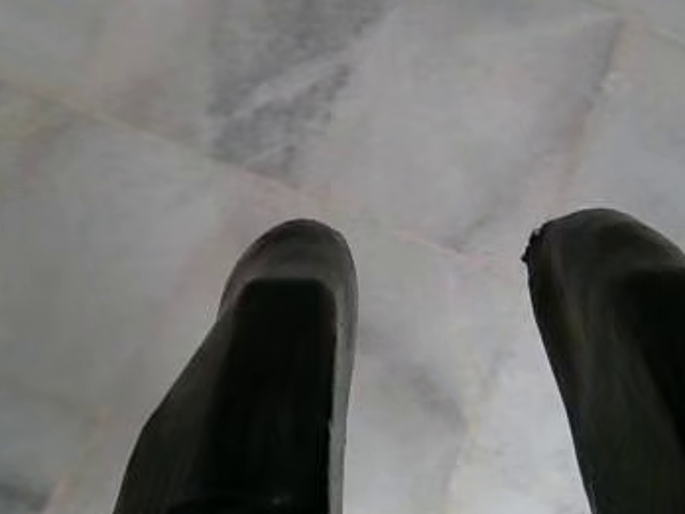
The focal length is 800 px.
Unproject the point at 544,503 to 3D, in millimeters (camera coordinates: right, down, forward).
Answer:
(163, 198, 664)

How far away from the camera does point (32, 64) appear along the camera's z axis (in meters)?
0.67

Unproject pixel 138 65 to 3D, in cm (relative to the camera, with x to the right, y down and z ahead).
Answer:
(-17.9, -16.7, 67.5)

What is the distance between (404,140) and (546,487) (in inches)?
12.10

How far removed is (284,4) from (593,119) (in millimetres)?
287

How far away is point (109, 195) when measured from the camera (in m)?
0.67

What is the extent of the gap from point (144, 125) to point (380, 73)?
21.0cm

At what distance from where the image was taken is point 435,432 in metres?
0.67

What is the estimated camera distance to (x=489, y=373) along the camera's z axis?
666mm

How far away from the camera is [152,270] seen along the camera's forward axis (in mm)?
669

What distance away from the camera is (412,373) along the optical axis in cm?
66.7

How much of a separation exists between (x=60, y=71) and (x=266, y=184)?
8.21 inches

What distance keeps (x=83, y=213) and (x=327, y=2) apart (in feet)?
0.92

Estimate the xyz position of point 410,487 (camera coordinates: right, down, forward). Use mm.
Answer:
(55, 186, 664)

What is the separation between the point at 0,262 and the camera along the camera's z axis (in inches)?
26.29

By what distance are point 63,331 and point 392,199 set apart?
0.978ft

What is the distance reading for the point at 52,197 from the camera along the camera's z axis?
67.0 centimetres

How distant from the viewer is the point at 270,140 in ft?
2.21
